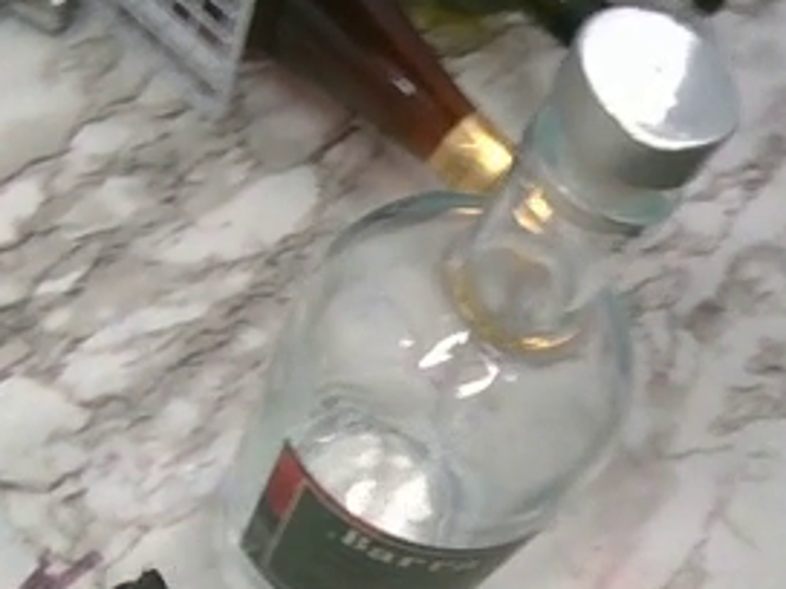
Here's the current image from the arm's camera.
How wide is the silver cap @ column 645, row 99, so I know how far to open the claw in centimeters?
3.4 centimeters
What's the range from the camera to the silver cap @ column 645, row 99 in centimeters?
19.9 centimeters
